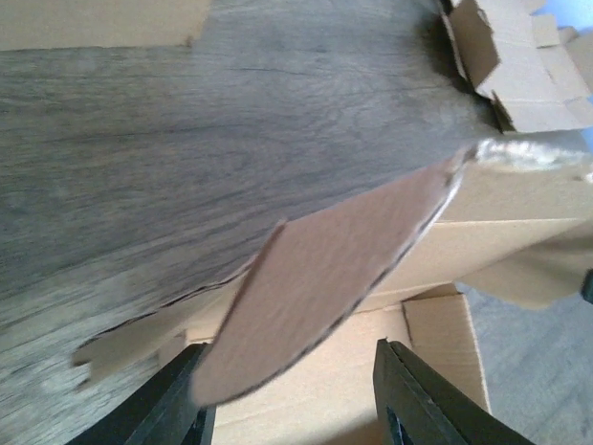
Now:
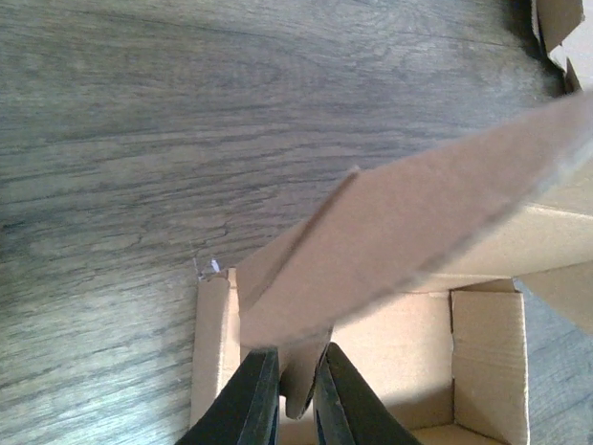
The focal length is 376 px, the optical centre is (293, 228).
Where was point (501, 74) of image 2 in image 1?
[440, 113]
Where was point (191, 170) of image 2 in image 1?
[185, 270]
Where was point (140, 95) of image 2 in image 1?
[123, 208]
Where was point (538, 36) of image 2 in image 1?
[464, 76]
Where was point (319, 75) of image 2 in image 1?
[284, 150]
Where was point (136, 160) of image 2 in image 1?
[131, 273]
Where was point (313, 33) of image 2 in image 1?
[271, 112]
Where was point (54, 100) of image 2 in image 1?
[43, 233]
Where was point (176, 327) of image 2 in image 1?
hidden
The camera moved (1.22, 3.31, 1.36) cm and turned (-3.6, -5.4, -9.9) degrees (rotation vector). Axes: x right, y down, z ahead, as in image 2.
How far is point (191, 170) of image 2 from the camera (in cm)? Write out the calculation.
Match in image 1: (185, 270)
Lens distortion: small
Without the rotation = (185, 270) rotated by (3.6, 5.4, 9.9) degrees = (219, 230)
Parallax in y = 230 - 170 = 60 px
Pixels from centre = 230 - 228 = 2 px
Depth = (focal length * move down - pixels from centre * move ahead) / parallax = (376 * 3.31 - 2 * 1.36) / 60 = (1244.56 - 2.72) / 60 = 1241.84 / 60 = 20.7 cm
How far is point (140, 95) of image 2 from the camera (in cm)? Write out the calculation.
Match in image 1: (123, 208)
Lens distortion: small
Without the rotation = (123, 208) rotated by (3.6, 5.4, 9.9) degrees = (171, 160)
Parallax in y = 160 - 95 = 65 px
Pixels from centre = 160 - 228 = -68 px
Depth = (focal length * move down - pixels from centre * move ahead) / parallax = (376 * 3.31 - (-68) * 1.36) / 65 = (1244.56 - (-92.48)) / 65 = 1337.04 / 65 = 20.6 cm
